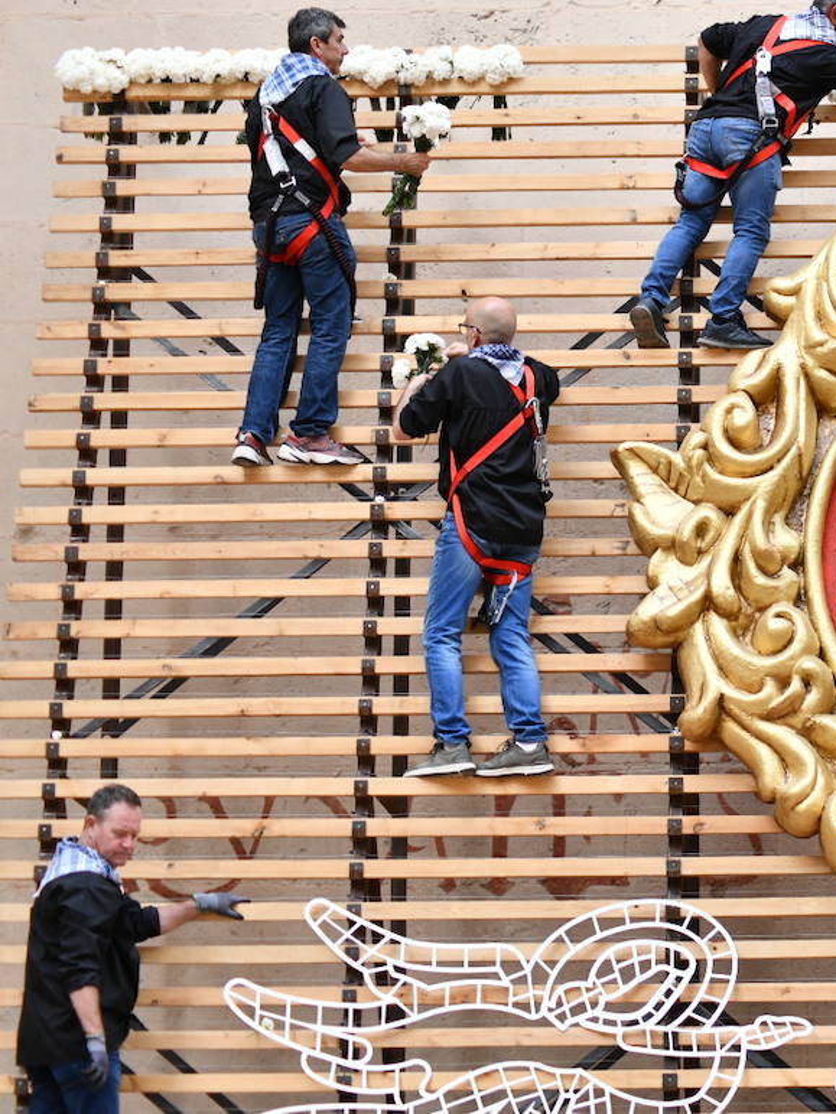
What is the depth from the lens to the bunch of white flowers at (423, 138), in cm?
1820.3
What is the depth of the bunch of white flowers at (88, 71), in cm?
1842.2
